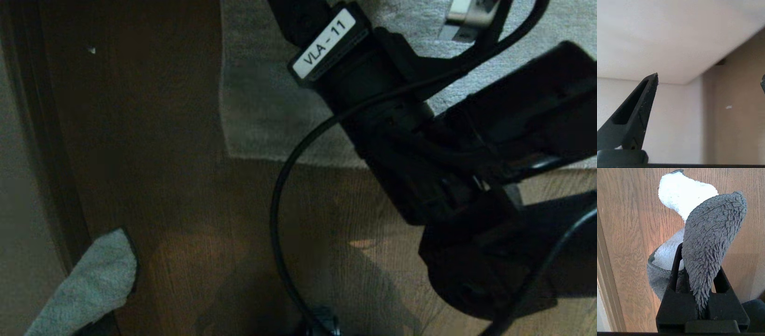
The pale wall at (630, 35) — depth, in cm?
32.7 centimetres.

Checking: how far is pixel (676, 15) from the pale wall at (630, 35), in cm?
12.1 centimetres.

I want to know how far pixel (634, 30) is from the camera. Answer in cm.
30.8 centimetres.

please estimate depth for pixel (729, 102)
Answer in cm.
62.3 centimetres.

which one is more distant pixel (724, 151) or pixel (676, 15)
Pixel (724, 151).

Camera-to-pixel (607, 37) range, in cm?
34.5 centimetres.

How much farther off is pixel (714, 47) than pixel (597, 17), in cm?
6.8 centimetres.

